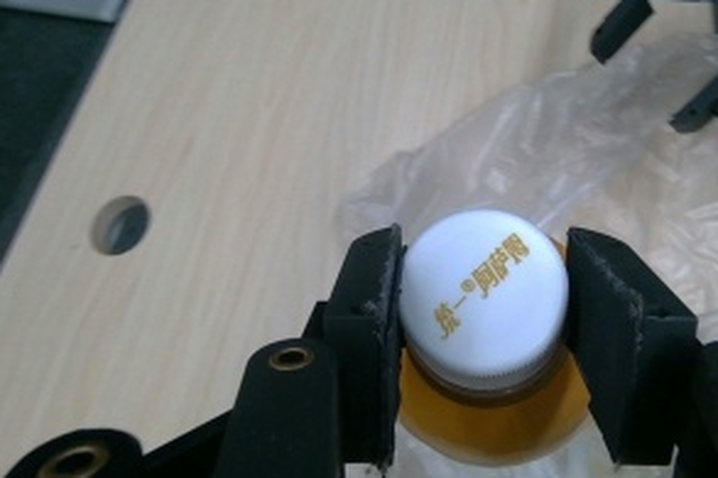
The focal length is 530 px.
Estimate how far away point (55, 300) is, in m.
0.393
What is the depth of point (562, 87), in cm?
36.6
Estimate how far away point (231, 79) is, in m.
0.442
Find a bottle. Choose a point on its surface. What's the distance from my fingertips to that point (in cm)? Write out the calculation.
Where the fingertips would meet: pixel (484, 273), depth: about 11.4 cm
Bottle: pixel (491, 381), depth: about 9.0 cm
Ahead = object depth - fingertip depth = 9.0 - 11.4 = -2.4 cm
Right of the fingertips: about -0.1 cm
Down from the fingertips: about 1.7 cm
Distance = sqrt(ahead^2 + right^2 + down^2) = sqrt((-2.4)^2 + (-0.1)^2 + 1.7^2) = 2.9 cm
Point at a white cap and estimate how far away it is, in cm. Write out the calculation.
Position in the image: (483, 300)
Edges: (483, 212), (483, 390)
Apparent span = 390 - 212 = 178 px
True span: about 3.2 cm
Depth = focal length * true span / apparent span = 530 * 3.2 / 178 = 9.5 cm
